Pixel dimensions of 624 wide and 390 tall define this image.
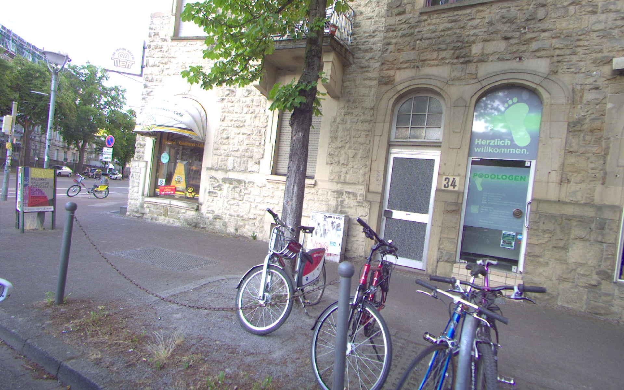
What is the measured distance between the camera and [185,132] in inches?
322

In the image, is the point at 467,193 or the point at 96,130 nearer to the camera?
the point at 467,193

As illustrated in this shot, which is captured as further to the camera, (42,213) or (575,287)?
(42,213)

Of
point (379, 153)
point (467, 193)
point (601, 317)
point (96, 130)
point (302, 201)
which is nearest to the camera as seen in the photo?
point (302, 201)

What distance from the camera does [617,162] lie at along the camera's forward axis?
5.08 metres

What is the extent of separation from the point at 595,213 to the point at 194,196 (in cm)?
887

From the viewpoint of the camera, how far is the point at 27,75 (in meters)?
36.3

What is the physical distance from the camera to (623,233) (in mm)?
4992

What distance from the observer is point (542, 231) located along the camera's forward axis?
5472mm

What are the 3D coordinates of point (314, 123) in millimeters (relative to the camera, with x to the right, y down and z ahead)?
(8, -1024, 4237)

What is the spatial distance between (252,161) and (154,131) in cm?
245

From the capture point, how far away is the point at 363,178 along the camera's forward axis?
7080mm

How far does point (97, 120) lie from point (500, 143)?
174ft

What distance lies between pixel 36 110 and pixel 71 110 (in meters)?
6.69

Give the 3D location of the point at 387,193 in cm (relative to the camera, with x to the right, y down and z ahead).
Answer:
(162, -22, 705)

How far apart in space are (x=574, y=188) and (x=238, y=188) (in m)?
6.97

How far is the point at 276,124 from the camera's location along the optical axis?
318 inches

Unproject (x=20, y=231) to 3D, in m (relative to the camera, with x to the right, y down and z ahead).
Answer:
(-6.09, 0.55, 6.67)

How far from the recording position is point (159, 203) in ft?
29.8

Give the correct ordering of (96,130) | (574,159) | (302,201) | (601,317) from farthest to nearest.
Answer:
(96,130) > (574,159) > (601,317) > (302,201)

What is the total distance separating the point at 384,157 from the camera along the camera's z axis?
22.6ft

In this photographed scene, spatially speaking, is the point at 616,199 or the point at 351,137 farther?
the point at 351,137

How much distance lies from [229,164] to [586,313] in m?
7.88
